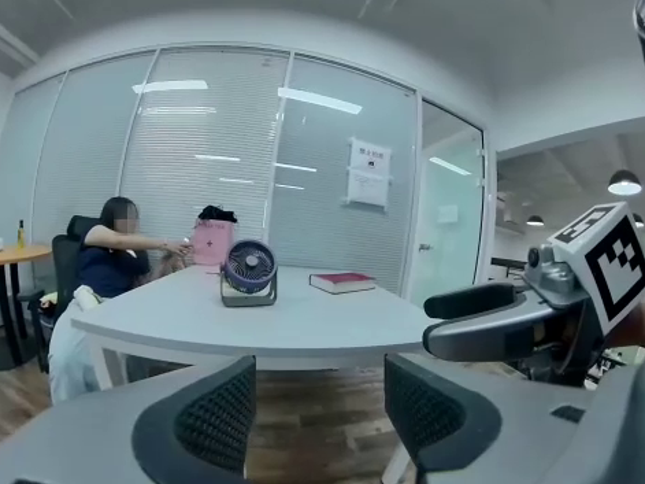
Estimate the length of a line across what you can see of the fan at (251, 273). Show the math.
True size ≈ 15.9 cm
Opposite edges: (221, 273), (275, 273)
Size in pixels = 275 - 221 = 54 px
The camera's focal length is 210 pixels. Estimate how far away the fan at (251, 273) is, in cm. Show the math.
Distance from the camera = focal length * true size / size in pixels = 210 * 15.9 / 54 = 61.8 cm
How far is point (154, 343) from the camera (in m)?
0.346
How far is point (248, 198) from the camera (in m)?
1.300
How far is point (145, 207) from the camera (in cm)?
115.0
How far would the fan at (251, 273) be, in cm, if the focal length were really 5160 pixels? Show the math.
Distance from the camera = focal length * true size / size in pixels = 5160 * 15.9 / 54 = 1519.3 cm
